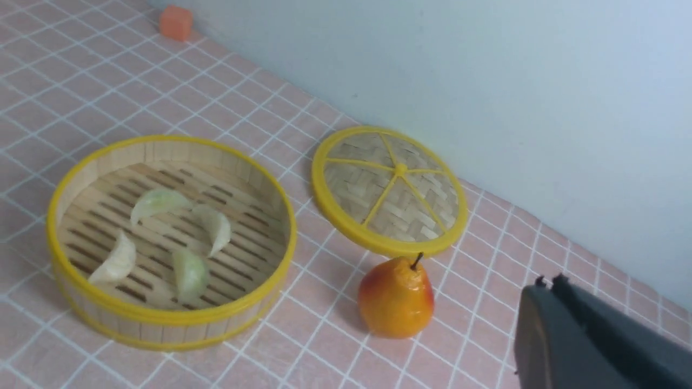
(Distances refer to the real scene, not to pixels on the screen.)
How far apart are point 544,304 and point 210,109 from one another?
64.9 centimetres

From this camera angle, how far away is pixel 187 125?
64.9 cm

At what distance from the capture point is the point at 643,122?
0.573 m

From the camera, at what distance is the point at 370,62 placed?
0.678 m

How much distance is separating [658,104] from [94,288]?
602mm

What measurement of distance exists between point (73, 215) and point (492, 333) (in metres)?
0.462

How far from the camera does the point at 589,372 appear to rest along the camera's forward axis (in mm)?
81

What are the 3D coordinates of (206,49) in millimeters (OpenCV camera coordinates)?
(-233, -241, 768)

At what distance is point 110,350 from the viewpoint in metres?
0.434

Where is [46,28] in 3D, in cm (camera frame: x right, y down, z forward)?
(-43.3, -24.5, 68.7)

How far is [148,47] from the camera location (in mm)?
728

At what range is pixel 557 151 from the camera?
637 mm

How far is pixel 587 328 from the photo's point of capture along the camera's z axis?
90 mm

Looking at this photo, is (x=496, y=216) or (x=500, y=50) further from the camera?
(x=496, y=216)

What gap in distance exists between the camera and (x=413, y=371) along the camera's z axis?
51.3cm

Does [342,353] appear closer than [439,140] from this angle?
Yes

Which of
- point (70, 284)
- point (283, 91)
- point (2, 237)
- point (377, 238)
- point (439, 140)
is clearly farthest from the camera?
point (283, 91)

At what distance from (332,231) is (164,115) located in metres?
0.271

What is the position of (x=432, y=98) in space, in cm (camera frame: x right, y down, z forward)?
(10.4, -14.4, 66.9)

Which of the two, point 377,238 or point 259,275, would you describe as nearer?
point 259,275

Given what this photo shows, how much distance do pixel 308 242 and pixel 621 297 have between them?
45.0 centimetres

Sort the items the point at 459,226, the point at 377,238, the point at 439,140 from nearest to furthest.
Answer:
the point at 377,238 < the point at 459,226 < the point at 439,140

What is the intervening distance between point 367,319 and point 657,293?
1.558 feet
